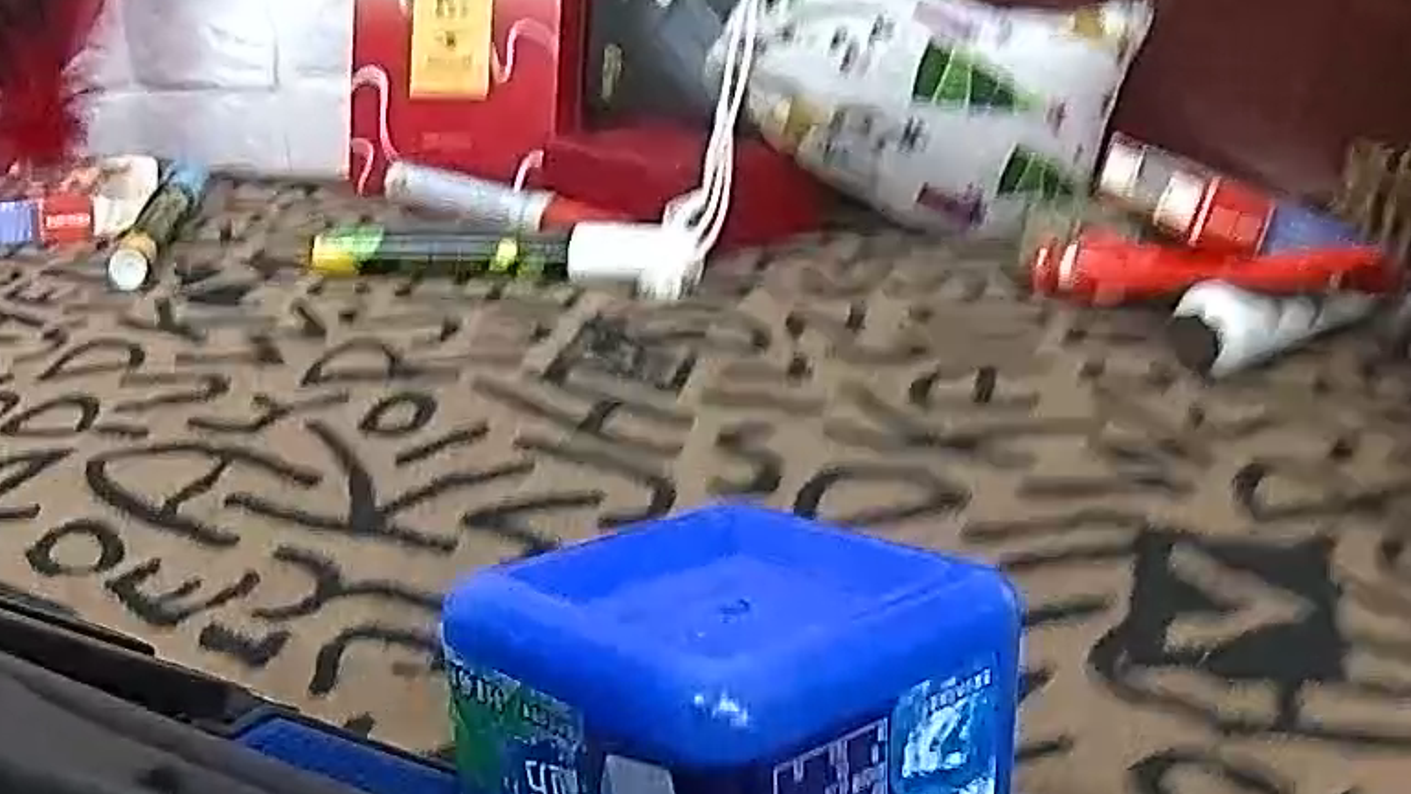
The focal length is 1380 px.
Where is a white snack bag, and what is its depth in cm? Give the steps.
Location: (956, 113)
Edge pixels: (747, 84), (1109, 123)
Size in the image = sqrt((1109 - 747)^2 + (123 - 84)^2) = 364 px
Real size: about 12.4 cm
Distance from the camera = focal length * real size / size in the image = 1380 * 12.4 / 364 = 47.0 cm
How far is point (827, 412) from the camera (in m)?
0.34
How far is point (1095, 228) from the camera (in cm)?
41.4
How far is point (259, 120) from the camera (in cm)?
62.0
